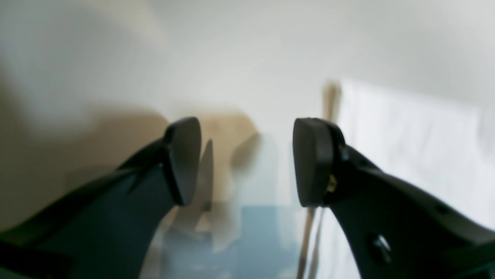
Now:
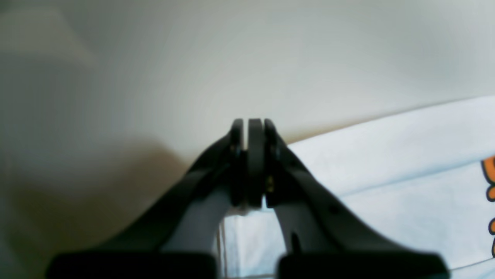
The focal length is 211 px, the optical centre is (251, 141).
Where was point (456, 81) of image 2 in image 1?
out of view
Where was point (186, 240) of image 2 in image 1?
on the gripper
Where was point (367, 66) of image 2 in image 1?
out of view
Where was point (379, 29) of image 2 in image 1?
out of view
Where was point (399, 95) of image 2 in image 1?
out of view
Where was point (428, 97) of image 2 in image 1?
out of view
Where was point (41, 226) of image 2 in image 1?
out of view
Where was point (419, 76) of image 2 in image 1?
out of view
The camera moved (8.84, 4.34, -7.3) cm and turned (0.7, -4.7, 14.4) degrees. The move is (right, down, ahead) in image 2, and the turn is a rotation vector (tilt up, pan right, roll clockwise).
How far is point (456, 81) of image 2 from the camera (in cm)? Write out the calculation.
In image 1: out of view, so can't triangulate
Estimated depth ≈ 20.1 cm
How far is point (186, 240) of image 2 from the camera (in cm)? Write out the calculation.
In image 1: it moves with the camera, so can't triangulate
Estimated depth ≈ 6.3 cm
